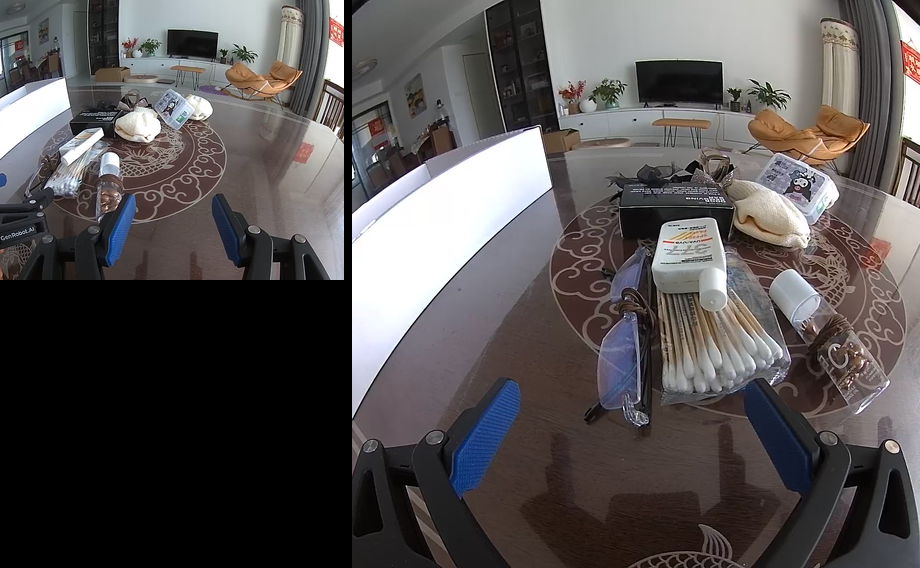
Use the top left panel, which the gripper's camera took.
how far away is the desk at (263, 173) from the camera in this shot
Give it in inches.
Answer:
9.2 in.
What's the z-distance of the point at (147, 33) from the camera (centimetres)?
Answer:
266.4 cm.
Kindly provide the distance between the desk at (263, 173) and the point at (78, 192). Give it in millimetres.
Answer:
279 mm.
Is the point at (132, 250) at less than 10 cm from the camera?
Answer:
No.
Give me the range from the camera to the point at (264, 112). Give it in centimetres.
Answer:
46.6 cm.
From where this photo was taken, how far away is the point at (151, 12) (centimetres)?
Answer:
243.0 cm.
